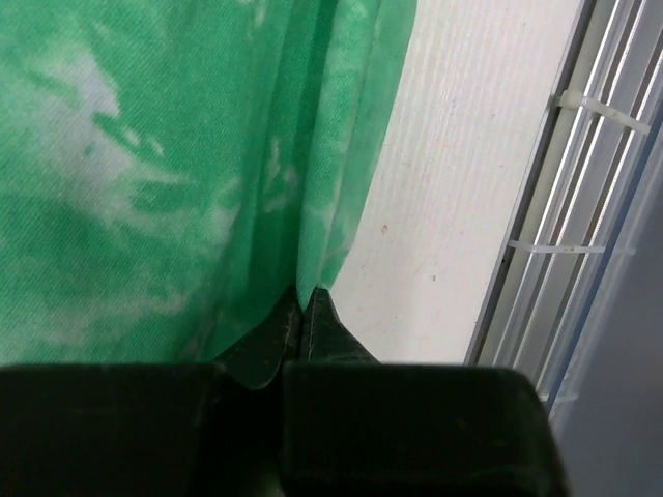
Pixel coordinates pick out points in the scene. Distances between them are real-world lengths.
### Compute the norm of the vector from the spot at pixel <358, 54> to the spot at pixel <353, 211>. Tell me briefly.
Roughly 5.2 cm in a straight line.

### From this vantage point, how far off is the spot at pixel <277, 95>? Tell me briefly.
Approximately 12.7 cm.

### How far away from the viewer does the spot at pixel <315, 29> sit? Tell me briefly.
It's 12.3 cm away.

### Checking: how far is the spot at pixel <353, 211> from my camera right now? Tell me briefly.
That's 14.8 cm.

